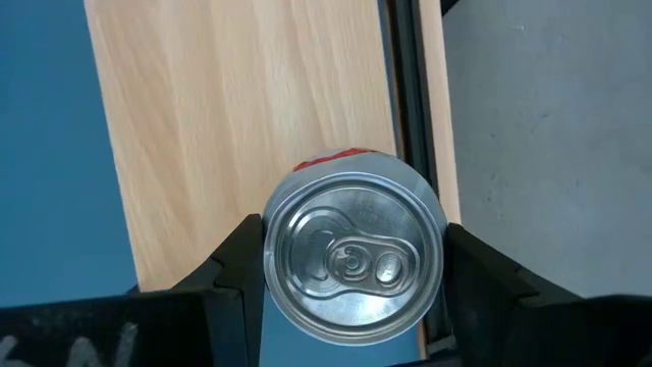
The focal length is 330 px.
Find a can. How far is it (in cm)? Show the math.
Location: (354, 219)
Edges: (354, 149), (354, 345)
Size in the image = 345 - 149 = 196 px
True size: about 5.8 cm
Distance = focal length * true size / size in the image = 330 * 5.8 / 196 = 9.8 cm
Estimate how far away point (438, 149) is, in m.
0.283
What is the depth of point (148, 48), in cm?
22.8
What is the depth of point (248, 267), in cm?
7.5
